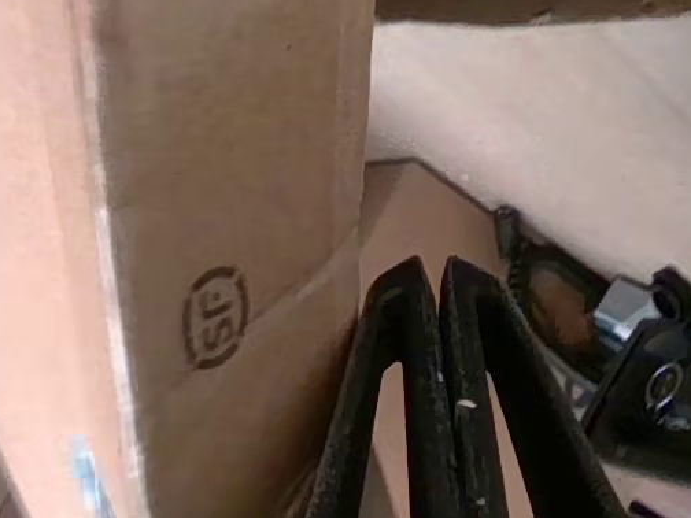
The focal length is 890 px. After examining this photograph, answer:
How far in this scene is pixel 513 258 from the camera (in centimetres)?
103.0

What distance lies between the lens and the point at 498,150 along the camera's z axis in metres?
0.89

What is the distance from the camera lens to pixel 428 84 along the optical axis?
829 mm

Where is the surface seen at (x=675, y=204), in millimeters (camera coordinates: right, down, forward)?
(289, -47, 770)

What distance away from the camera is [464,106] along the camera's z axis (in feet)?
2.73

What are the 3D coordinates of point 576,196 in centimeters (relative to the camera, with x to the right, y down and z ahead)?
(23.1, -6.2, 88.2)

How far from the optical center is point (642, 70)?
2.014ft

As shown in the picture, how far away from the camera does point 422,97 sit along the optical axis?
0.86m

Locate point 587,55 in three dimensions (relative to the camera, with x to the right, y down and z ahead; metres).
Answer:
(0.175, -0.147, 0.643)

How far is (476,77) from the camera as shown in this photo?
0.77 meters

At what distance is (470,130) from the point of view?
877mm

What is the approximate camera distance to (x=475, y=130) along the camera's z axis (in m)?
0.87
